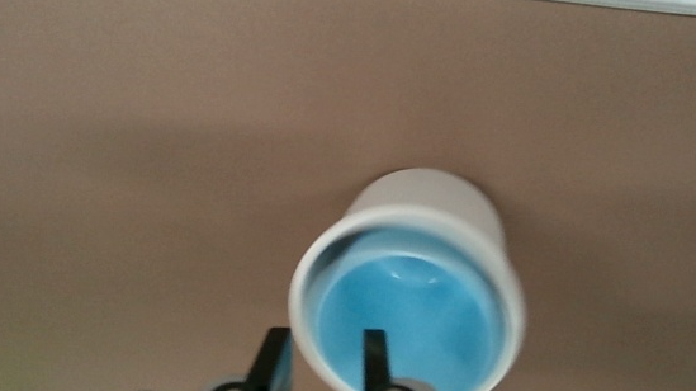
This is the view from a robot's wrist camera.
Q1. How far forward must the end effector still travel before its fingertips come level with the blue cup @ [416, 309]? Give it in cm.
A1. Something like 5.1cm.

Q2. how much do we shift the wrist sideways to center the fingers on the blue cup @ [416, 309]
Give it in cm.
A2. Probably 3.6cm to the right.

